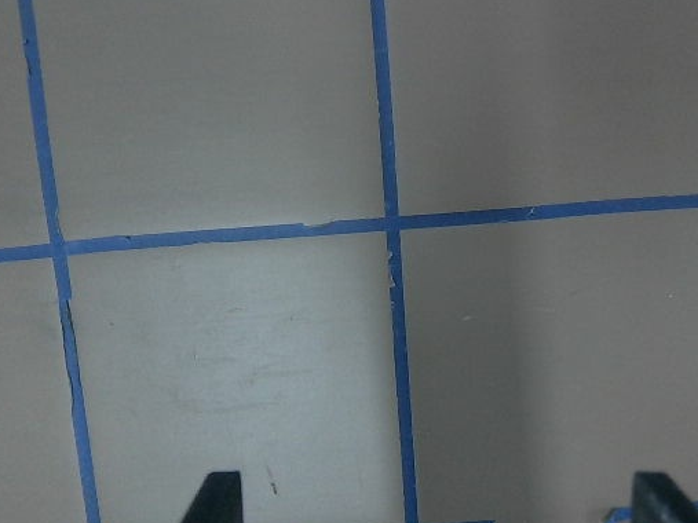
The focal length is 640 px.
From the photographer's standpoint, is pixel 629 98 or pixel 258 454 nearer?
pixel 629 98

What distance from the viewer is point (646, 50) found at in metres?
0.44

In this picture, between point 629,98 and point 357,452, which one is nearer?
point 629,98

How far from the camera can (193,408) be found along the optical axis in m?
0.48

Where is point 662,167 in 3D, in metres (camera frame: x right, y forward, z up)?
(0.228, 0.452, 0.068)

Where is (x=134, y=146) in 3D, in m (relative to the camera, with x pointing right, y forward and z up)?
(-0.152, 0.460, 0.081)

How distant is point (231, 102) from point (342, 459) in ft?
0.91

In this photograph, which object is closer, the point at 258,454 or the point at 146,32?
the point at 146,32

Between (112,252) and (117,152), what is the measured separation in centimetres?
7.2

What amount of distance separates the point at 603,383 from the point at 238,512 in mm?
397

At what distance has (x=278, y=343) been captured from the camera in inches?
18.78

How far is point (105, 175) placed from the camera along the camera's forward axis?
0.46 metres

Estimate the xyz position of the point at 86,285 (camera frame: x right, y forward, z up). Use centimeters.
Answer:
(-19.1, 47.5, -1.8)

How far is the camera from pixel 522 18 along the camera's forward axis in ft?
1.45

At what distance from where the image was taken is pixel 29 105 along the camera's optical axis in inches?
18.03

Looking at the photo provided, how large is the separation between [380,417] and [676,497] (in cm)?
36.6

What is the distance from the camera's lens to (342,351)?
1.564ft

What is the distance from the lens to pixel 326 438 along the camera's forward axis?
486mm

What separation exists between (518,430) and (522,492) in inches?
1.99

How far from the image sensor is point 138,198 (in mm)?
465

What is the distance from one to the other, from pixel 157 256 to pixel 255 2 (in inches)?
7.58
